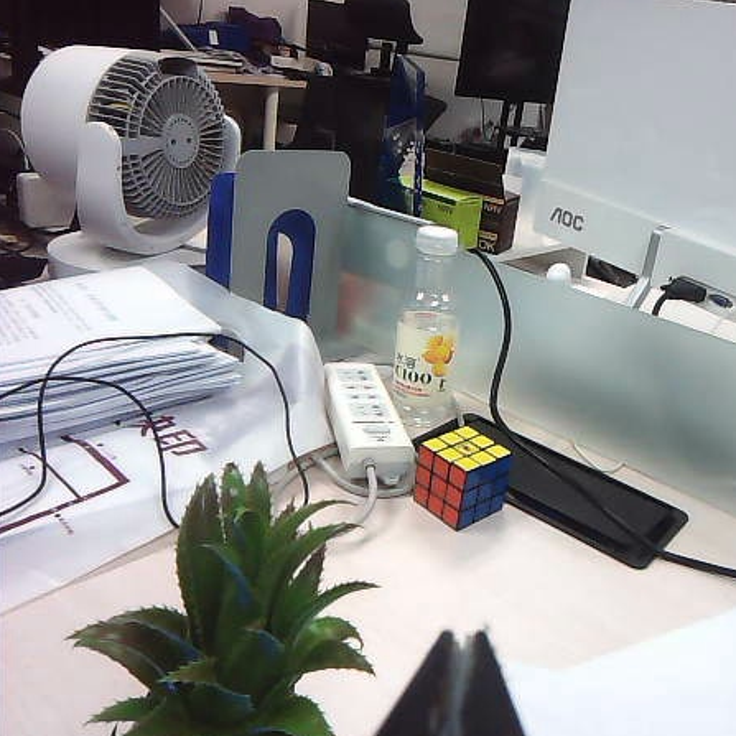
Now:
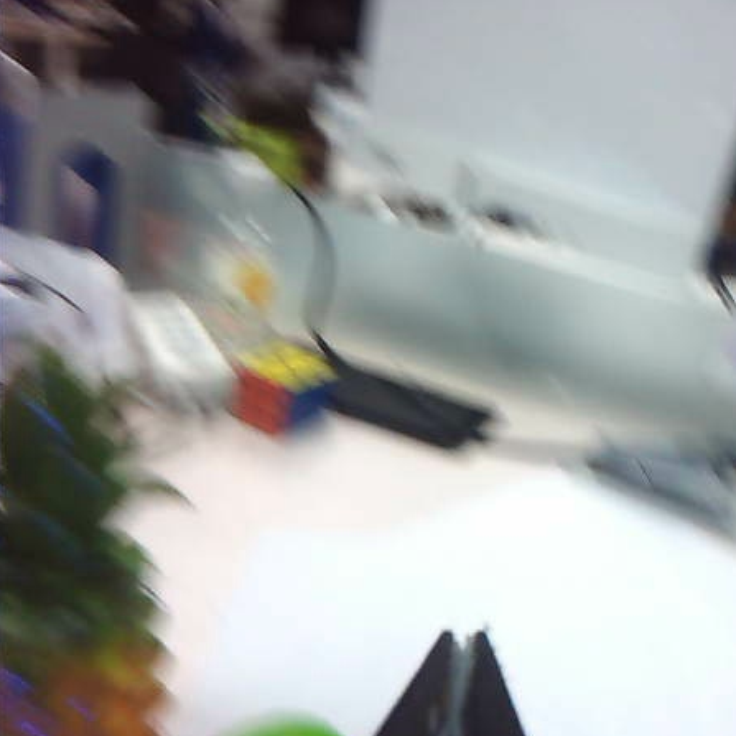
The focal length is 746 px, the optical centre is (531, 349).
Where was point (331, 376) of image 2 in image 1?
[510, 463]
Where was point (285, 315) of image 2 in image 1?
[467, 389]
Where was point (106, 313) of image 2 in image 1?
[300, 379]
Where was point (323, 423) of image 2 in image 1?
[501, 519]
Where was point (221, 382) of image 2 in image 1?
[403, 460]
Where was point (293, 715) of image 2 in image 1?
out of view
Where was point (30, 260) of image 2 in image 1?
[236, 320]
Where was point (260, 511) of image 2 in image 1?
[432, 617]
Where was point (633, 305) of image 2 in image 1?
out of view
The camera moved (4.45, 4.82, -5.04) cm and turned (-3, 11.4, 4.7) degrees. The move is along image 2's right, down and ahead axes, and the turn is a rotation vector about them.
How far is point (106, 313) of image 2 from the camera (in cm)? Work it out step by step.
Same point in image 1: (300, 379)
Lens distortion: small
With the camera's turn undone = (300, 379) rotated by (3, -11.4, -4.7) degrees = (127, 368)
Parallax in y = 368 - 313 = 55 px
Pixels from centre = 368 - 349 = 19 px
Depth = (focal length × move down - pixels from centre × move ahead) / parallax = (746 × 4.82 - 19 × (-5.04)) / 55 = (3595.72 - (-95.76)) / 55 = 3691.48 / 55 = 67.1 cm
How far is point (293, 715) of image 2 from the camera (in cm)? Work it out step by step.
Same point in image 1: out of view, so can't triangulate
Depth by eye ≈ 40.2 cm
